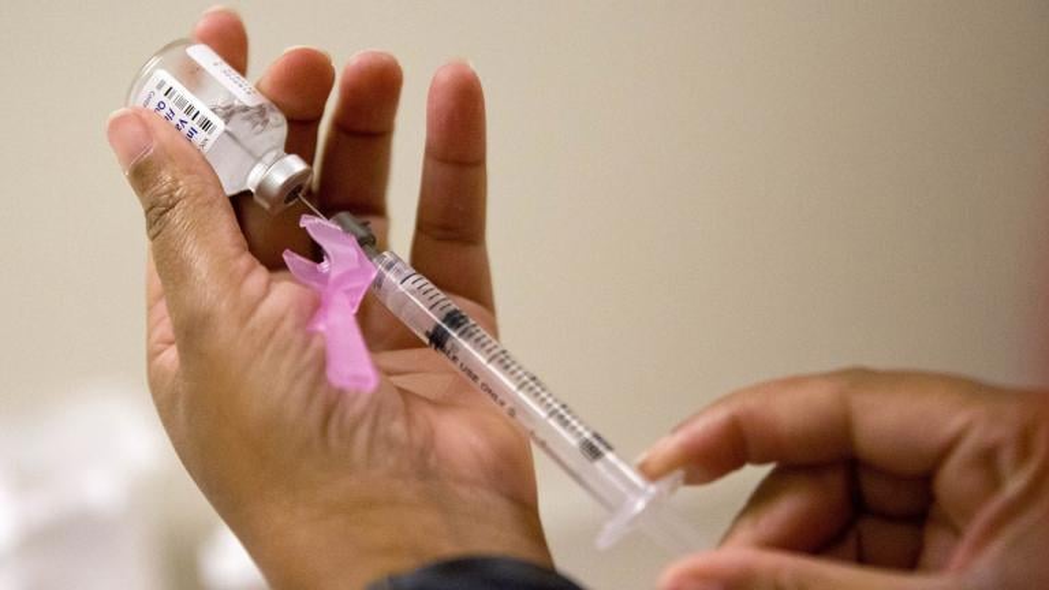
Operator: Tell me the width of the syringe in the real world. Tell me briefly.
Robot: 0.9 cm, roughly.
Operator: Longest visible extent of the glass vial at (223, 122)? Tell me briefly.
Robot: Maybe 4.3 cm.
Operator: The syringe at (525, 402) and the glass vial at (223, 122): distance? Tell me briefly.
Robot: I'd say 8.8 cm.
